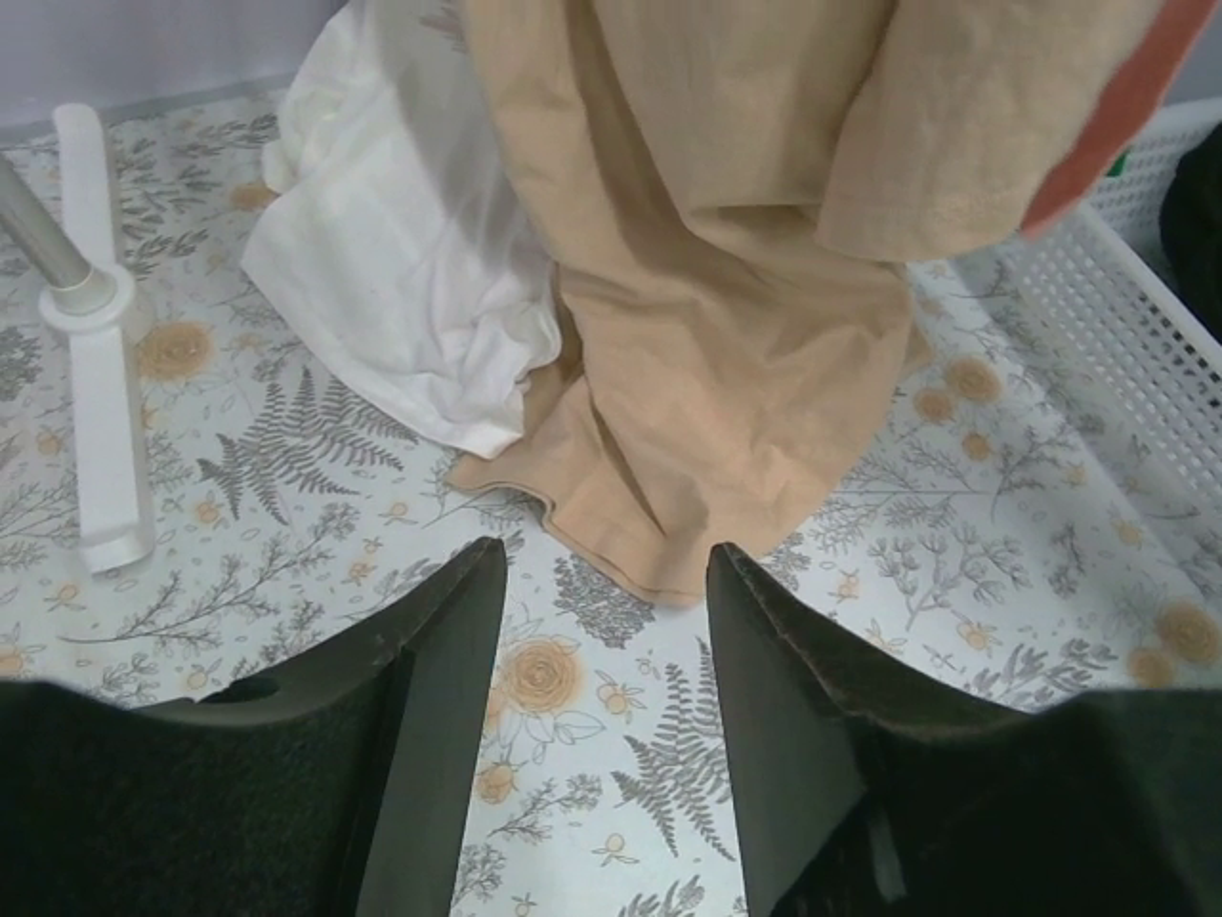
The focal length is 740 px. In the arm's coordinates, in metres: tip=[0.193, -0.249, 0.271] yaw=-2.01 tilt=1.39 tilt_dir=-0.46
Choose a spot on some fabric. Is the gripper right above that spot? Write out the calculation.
Fabric: at (396, 253)
Spot straight below the gripper: (544, 758)
Gap right in the image ~ -0.116 m
Gap up in the image ~ 0.320 m
Image right, in the arm's axes = (cos(yaw), sin(yaw)) = (cos(-2.01), sin(-2.01)) = (-0.425, -0.905)
Image up, in the arm's axes = (-sin(yaw), cos(yaw)) = (0.905, -0.425)
Move = gap right * image right + gap up * image up = -0.116 * (-0.425, -0.905) + 0.320 * (0.905, -0.425) = (0.339, -0.031) m
Target = tip + move = (0.193, -0.249) + (0.339, -0.031) = (0.532, -0.280) m
Distance to move = sqrt(0.339**2 + (-0.031)**2) = 0.340 m
Lined up (within 0.02 m)? 0.340 >= 0.02, so no
